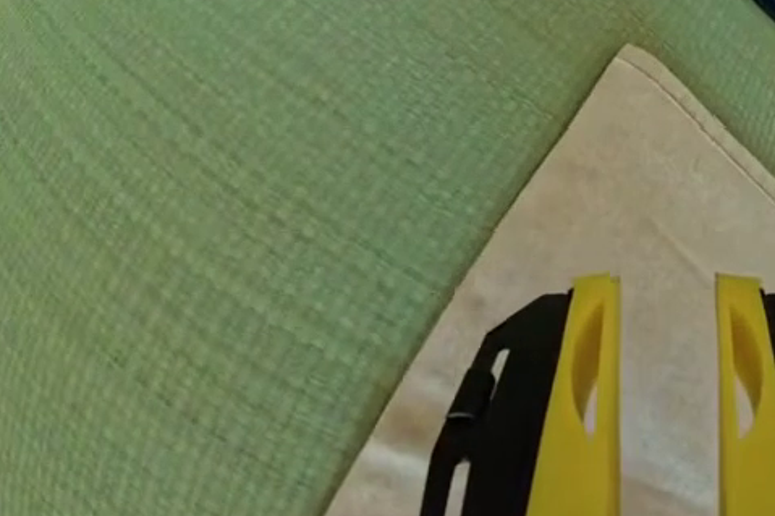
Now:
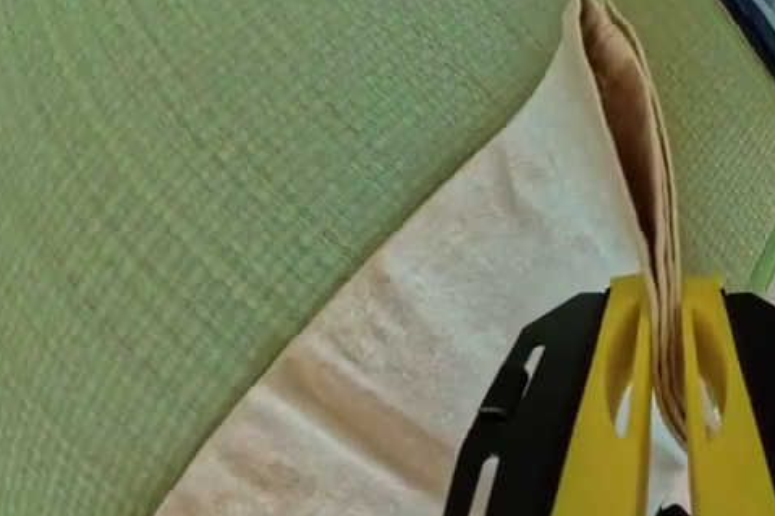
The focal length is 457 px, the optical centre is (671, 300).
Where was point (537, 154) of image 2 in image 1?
[598, 151]
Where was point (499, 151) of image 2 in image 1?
[564, 156]
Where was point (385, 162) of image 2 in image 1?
[454, 188]
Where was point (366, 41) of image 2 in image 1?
[403, 75]
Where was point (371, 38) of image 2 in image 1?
[407, 72]
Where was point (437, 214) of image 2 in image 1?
[518, 229]
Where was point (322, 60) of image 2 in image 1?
[364, 102]
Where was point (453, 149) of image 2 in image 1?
[518, 163]
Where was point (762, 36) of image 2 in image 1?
out of view
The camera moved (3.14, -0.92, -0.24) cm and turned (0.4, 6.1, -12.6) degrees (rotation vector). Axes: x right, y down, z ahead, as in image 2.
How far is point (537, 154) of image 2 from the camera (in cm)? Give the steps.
In image 1: (598, 151)
Lens distortion: too large to triangulate
Depth by eye ≈ 26.6 cm
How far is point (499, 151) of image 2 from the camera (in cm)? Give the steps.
In image 1: (564, 156)
Lens distortion: too large to triangulate
Depth by eye ≈ 25.1 cm
